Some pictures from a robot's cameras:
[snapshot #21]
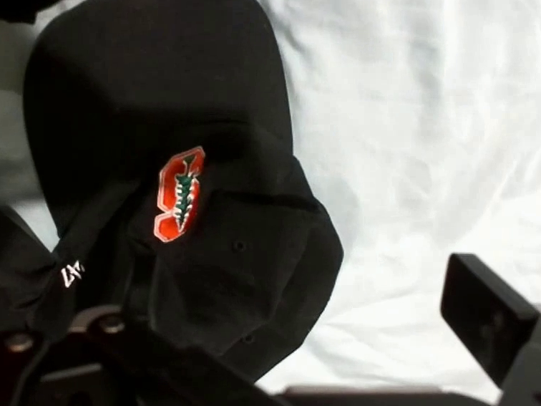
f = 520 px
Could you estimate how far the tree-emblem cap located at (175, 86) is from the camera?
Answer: 28.7 cm
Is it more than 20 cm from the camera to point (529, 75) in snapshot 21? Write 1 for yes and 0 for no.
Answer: 1
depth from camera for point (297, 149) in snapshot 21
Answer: 34.4 cm
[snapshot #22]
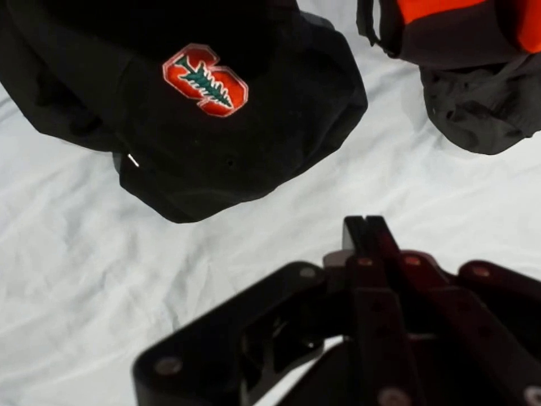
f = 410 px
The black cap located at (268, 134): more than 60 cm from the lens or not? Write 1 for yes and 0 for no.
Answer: 0
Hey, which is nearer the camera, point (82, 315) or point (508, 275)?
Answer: point (508, 275)
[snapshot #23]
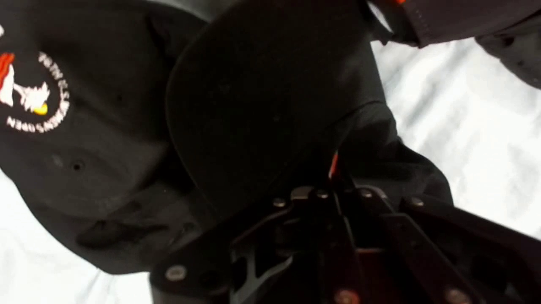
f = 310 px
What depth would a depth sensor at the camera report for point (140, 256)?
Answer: 24.4 cm
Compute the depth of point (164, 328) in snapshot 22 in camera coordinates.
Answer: 51.7 cm
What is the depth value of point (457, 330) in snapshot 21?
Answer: 16.0 cm
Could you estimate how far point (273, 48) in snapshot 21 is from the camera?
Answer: 30.6 cm
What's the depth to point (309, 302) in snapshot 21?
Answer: 33.3 cm
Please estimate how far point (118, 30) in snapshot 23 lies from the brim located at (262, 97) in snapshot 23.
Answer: 9.0 cm
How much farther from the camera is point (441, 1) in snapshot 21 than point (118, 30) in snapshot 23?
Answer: 16.8 cm
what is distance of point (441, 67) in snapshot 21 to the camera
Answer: 36.1 cm
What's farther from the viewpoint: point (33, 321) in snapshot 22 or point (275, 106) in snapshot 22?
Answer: point (33, 321) in snapshot 22
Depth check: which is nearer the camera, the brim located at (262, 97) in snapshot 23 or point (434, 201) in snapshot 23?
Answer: point (434, 201) in snapshot 23
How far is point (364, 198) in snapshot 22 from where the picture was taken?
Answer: 46.8 cm
